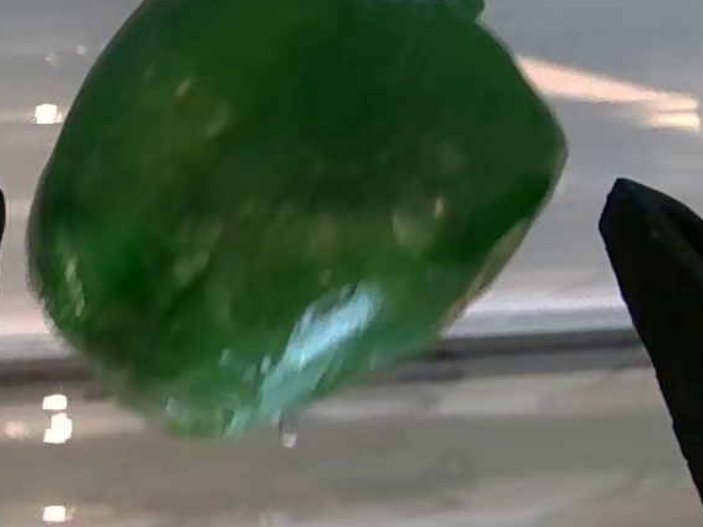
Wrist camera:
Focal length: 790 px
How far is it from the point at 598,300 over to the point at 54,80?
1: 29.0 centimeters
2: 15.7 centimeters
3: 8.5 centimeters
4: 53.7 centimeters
2
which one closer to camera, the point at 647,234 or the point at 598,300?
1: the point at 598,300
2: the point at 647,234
2
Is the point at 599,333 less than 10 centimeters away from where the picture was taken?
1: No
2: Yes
1
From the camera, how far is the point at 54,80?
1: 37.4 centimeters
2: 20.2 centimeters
2
